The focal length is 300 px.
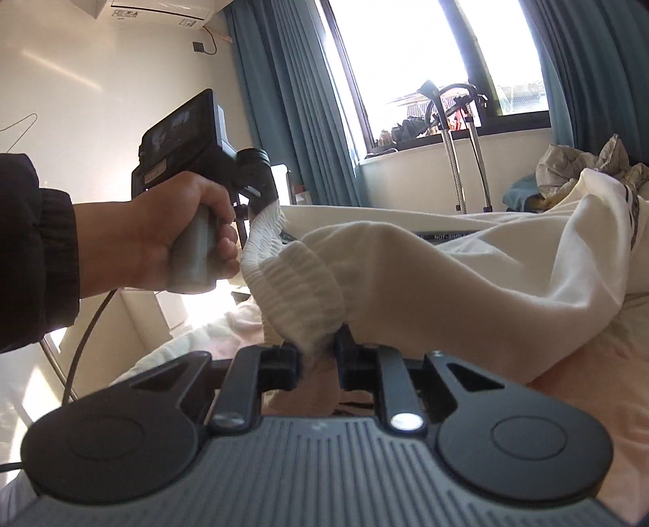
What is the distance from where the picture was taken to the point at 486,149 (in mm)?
1393

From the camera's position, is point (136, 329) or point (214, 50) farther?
point (214, 50)

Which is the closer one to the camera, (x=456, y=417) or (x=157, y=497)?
(x=157, y=497)

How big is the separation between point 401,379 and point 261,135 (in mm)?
2116

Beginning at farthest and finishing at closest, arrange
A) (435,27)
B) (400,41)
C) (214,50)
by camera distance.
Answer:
(214,50) → (400,41) → (435,27)

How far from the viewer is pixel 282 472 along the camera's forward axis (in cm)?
4.2

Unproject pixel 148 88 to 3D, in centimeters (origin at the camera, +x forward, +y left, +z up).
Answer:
(129.0, 94.2, 96.3)

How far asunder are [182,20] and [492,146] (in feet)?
6.71

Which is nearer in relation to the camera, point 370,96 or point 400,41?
point 400,41

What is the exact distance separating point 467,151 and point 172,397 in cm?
175.9

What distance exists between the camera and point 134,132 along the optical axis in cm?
125.4

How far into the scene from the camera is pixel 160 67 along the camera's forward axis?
133.1cm

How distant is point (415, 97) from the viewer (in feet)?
5.37

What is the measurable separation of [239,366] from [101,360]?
4.617 ft

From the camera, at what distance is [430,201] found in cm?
162.5

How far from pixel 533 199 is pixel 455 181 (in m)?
0.38

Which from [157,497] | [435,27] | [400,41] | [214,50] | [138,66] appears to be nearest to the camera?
[157,497]

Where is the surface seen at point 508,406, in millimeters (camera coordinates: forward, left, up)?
(54, -44, -34)

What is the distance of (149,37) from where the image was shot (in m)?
1.22

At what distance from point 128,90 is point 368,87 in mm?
1476

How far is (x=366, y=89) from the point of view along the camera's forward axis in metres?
1.76

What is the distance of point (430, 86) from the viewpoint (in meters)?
1.11

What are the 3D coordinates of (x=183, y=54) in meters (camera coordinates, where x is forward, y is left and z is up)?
(1.459, 0.855, 1.325)
